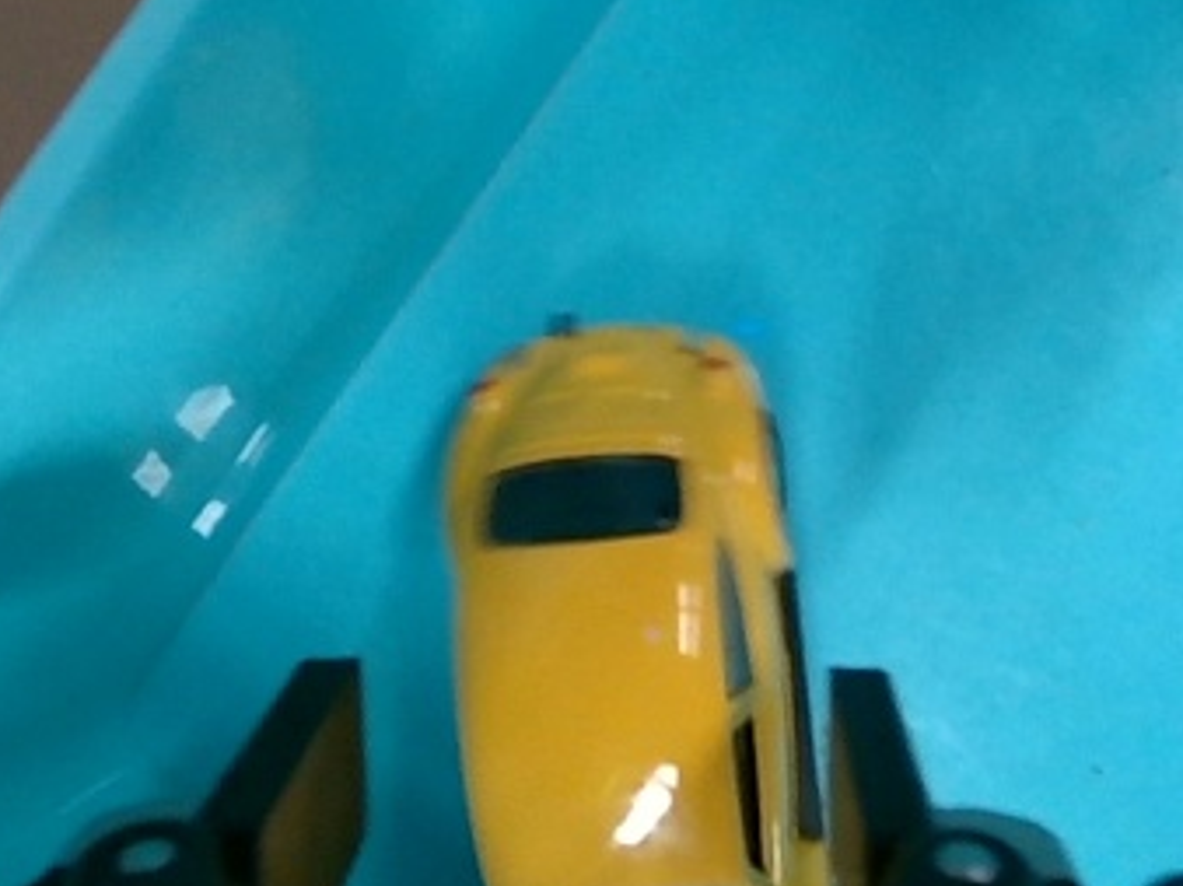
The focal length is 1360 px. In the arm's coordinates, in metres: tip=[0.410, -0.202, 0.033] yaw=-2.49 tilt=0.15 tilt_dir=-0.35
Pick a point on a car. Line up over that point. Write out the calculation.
Car: pixel (631, 712)
Spot straight below the gripper: (601, 736)
Gap right in the image ≈ 0.004 m
Gap up in the image ≈ 0.003 m
Image right, in the arm's axes = (cos(yaw), sin(yaw)) = (cos(-2.49), sin(-2.49)) = (-0.795, -0.606)
Image up, in the arm's axes = (-sin(yaw), cos(yaw)) = (0.606, -0.795)
Move = gap right · image right + gap up · image up = 0.004 · (-0.795, -0.606) + 0.003 · (0.606, -0.795) = (-0.001, -0.005) m
Target = tip + move = (0.410, -0.202) + (-0.001, -0.005) = (0.409, -0.207) m
Length of the move = √((-0.001)² + (-0.005)²) = 0.005 m
Lined up before moving (within 0.02 m)? 0.005 < 0.02, so yes
